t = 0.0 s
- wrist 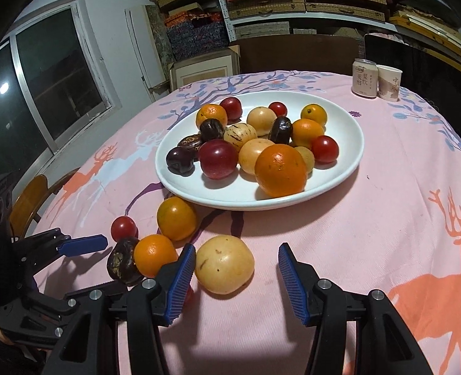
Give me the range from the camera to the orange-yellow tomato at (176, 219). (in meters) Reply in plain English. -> 0.151 m, roughly.
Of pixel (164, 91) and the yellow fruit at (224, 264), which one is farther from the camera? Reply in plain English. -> Pixel (164, 91), I'd say.
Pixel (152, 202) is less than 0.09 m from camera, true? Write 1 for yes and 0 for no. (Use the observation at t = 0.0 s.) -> 0
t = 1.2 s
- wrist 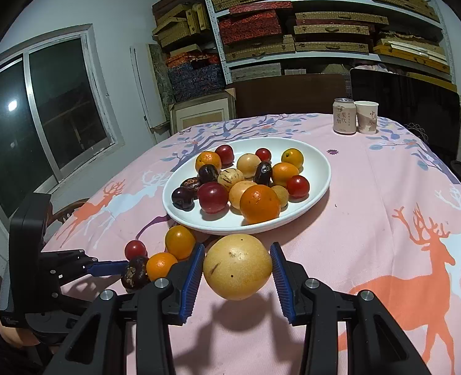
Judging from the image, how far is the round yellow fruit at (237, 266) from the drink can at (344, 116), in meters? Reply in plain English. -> 0.466 m
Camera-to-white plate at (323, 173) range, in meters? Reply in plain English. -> Its depth is about 0.241 m.
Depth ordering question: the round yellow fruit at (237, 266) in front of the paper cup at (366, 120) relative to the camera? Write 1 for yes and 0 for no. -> 1
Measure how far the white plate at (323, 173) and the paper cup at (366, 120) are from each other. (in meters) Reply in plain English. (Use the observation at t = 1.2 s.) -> Around 0.306 m, point to point.
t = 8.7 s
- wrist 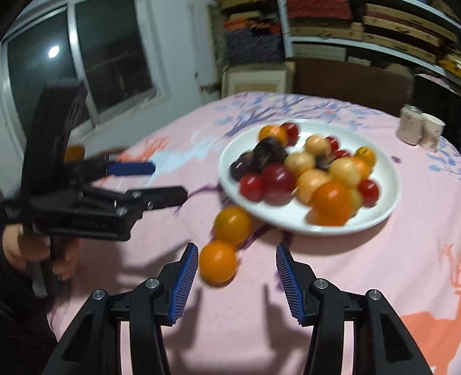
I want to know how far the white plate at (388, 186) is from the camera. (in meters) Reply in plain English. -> 0.186 m, roughly.
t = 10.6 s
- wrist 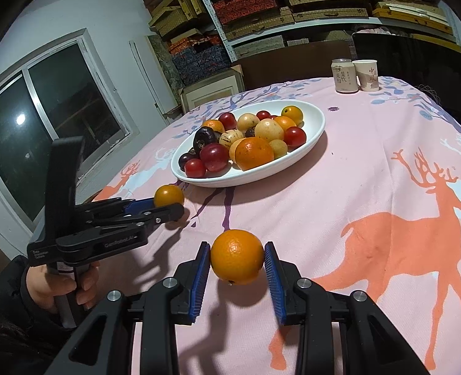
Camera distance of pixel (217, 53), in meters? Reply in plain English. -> It's 1.325 m away.
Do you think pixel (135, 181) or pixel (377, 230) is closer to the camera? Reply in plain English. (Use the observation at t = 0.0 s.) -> That would be pixel (377, 230).
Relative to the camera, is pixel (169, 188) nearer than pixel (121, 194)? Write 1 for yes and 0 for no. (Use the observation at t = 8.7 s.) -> 0
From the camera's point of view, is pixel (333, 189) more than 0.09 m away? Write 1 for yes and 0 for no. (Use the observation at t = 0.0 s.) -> 1
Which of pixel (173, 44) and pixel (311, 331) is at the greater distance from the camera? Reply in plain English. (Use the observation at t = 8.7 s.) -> I think pixel (173, 44).
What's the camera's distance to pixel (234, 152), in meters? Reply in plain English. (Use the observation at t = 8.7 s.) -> About 0.289 m from the camera.
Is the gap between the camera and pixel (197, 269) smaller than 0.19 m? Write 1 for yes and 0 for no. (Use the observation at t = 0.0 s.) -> 1
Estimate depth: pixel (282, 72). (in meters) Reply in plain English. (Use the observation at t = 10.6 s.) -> 1.155 m from the camera.
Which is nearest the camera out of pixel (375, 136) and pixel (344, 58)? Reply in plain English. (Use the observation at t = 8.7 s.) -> I'd say pixel (375, 136).
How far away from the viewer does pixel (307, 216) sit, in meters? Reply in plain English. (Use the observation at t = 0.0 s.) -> 0.154 m from the camera.
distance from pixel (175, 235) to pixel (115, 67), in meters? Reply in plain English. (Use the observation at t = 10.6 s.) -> Around 1.618 m, point to point.
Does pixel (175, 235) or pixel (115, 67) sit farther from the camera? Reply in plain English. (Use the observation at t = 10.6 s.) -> Pixel (115, 67) lies farther out.
